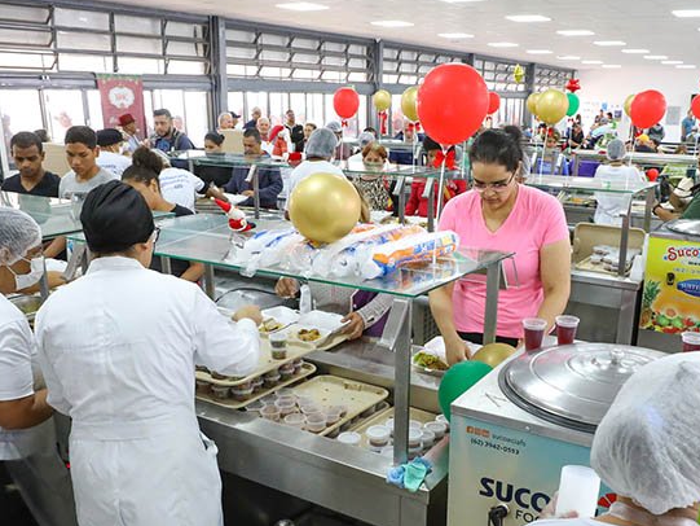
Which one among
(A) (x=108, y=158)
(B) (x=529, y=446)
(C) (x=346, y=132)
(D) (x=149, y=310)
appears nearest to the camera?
(B) (x=529, y=446)

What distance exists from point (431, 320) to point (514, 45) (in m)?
15.4

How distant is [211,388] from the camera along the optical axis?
2267mm

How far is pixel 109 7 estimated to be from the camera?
11.0 metres

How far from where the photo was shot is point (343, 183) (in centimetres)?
191

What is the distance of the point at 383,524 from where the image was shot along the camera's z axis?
1821 mm

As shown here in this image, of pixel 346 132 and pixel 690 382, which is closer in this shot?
pixel 690 382

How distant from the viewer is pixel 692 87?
83.9 feet

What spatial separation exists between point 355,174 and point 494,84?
18.8 meters

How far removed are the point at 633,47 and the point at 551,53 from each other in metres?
3.28

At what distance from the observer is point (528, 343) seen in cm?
174

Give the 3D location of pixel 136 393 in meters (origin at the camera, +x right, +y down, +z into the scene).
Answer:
(-0.53, 0.33, 1.74)

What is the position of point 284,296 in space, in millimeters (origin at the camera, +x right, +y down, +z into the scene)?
(-254, 142, 2774)

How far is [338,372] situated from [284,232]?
23.0 inches

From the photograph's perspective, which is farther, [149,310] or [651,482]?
[149,310]

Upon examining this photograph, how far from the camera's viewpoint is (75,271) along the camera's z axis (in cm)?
262

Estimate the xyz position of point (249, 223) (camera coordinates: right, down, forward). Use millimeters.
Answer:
(-357, -134, 2545)

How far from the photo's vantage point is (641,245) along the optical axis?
4.49m

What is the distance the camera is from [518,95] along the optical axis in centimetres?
2469

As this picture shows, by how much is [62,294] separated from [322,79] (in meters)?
14.3

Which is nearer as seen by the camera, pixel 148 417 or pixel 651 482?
pixel 651 482

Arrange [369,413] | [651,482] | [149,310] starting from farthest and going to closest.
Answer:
[369,413] > [149,310] > [651,482]

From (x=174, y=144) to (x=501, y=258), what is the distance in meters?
7.25
